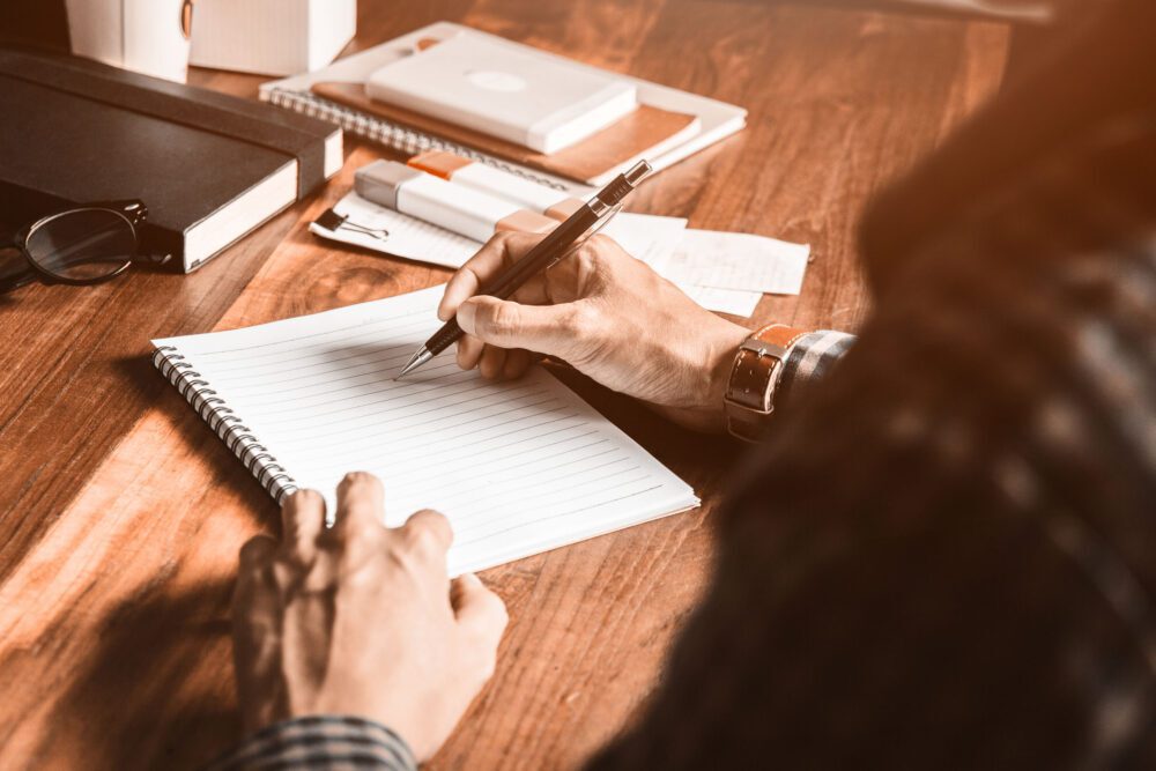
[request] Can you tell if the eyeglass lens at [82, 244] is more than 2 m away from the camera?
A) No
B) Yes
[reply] A
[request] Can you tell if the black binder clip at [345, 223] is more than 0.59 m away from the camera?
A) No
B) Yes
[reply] B
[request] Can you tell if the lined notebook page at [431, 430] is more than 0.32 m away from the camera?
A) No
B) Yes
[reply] B
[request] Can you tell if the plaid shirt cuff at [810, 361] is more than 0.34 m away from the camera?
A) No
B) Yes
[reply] B
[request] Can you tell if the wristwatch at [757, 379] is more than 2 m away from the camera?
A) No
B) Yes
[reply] A
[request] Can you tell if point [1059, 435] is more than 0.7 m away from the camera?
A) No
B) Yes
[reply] A
